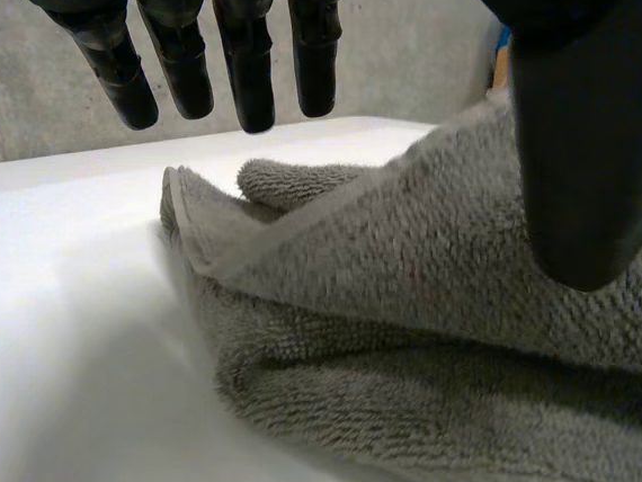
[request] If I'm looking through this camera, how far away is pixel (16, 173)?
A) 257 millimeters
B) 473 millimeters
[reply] B
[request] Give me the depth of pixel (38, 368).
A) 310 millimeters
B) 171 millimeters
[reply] B
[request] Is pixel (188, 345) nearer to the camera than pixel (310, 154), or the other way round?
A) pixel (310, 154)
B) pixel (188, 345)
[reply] B
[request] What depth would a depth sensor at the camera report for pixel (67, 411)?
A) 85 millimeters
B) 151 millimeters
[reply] B
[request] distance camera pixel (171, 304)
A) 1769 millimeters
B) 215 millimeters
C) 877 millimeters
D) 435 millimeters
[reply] B
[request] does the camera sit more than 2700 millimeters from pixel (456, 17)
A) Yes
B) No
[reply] B
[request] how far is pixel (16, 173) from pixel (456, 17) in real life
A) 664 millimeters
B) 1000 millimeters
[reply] B
